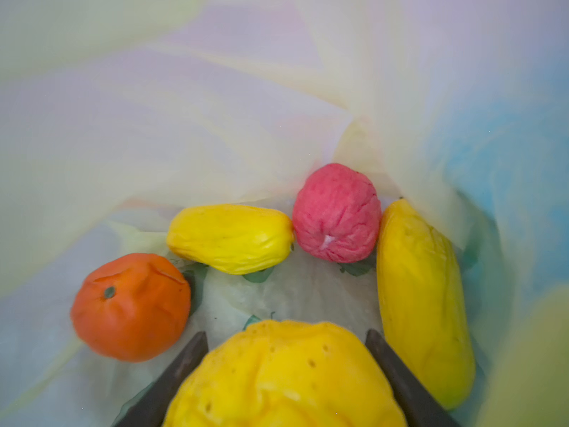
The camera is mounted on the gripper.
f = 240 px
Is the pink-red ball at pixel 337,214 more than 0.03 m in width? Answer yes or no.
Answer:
Yes.
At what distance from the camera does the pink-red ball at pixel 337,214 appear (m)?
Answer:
0.159
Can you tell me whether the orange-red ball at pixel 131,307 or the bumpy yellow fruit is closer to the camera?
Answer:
bumpy yellow fruit
